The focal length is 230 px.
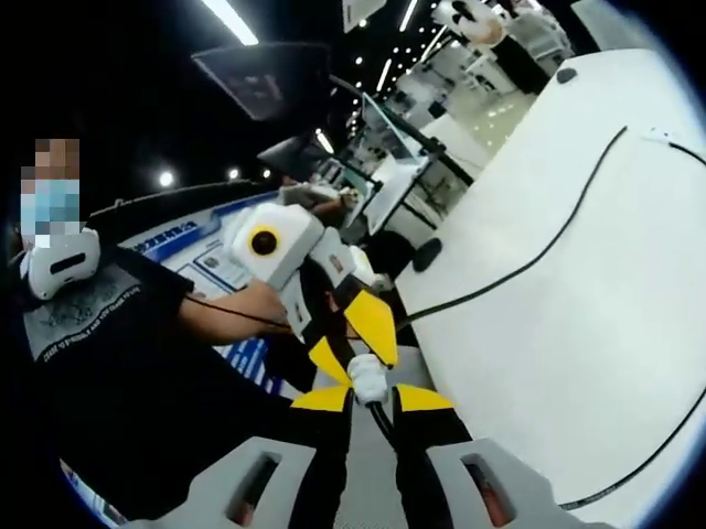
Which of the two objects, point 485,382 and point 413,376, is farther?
point 413,376

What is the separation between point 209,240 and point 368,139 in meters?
4.15

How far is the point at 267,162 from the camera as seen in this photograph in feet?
3.41

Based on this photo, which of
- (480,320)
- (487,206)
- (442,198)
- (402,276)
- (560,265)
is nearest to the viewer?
(560,265)

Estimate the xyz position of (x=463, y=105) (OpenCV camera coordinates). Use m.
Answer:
(2.133, -3.596, 3.661)

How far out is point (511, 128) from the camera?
199.9 centimetres

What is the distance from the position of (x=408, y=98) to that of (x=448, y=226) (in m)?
5.52

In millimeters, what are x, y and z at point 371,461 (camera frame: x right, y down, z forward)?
(10, 246, 233)

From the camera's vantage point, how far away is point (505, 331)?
27.0 centimetres

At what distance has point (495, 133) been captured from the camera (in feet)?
7.52

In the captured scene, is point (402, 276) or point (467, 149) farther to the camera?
point (467, 149)

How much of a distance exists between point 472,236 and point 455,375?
296 millimetres

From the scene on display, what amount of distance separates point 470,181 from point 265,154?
1.01 m

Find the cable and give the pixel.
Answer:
(383, 422)

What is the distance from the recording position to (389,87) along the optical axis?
4.33 meters

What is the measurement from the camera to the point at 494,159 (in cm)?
53.3

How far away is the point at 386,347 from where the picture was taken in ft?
0.48

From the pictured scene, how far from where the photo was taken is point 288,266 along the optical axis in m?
0.19
